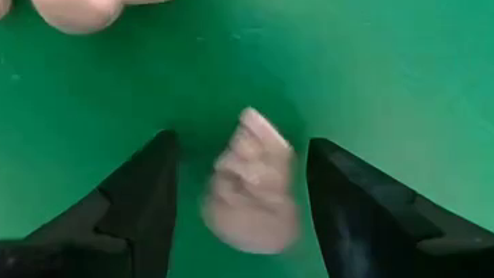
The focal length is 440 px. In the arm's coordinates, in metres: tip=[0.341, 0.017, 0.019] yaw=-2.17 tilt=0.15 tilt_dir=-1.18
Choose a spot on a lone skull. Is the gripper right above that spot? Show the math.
Lone skull: at (240, 151)
Spot straight below the gripper: (243, 155)
Gap right in the image ≈ -0.002 m
Gap up in the image ≈ 0.002 m
Image right, in the arm's axes = (cos(yaw), sin(yaw)) = (cos(-2.17), sin(-2.17)) = (-0.564, -0.826)
Image up, in the arm's axes = (-sin(yaw), cos(yaw)) = (0.826, -0.564)
Move = gap right × image right + gap up × image up = -0.002 × (-0.564, -0.826) + 0.002 × (0.826, -0.564) = (0.003, 0.001) m
Target = tip + move = (0.341, 0.017) + (0.003, 0.001) = (0.344, 0.018) m
Distance to move = √(0.003² + 0.001²) = 0.003 m
Lined up (within 0.02 m)? 0.003 < 0.02, so yes
